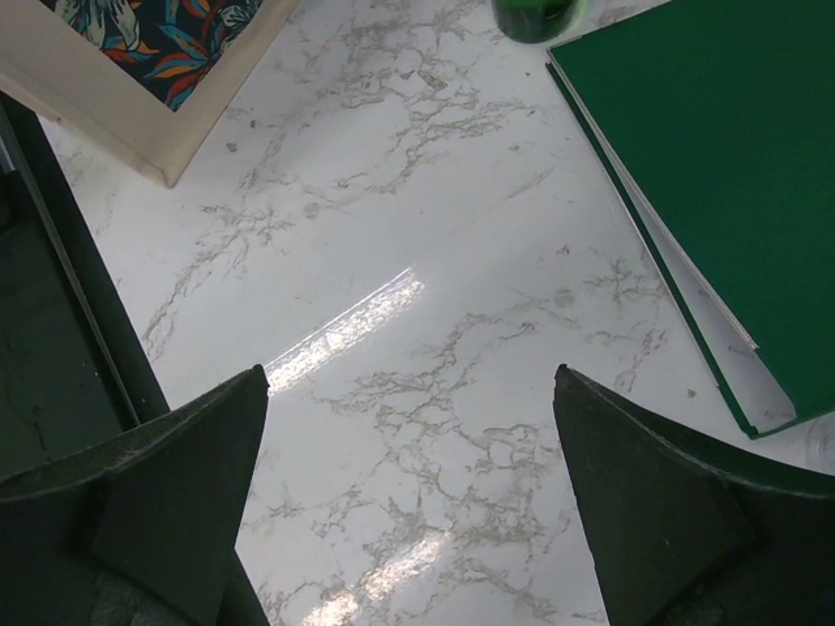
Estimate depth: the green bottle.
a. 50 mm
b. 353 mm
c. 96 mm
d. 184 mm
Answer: b
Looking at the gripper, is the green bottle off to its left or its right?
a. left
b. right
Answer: b
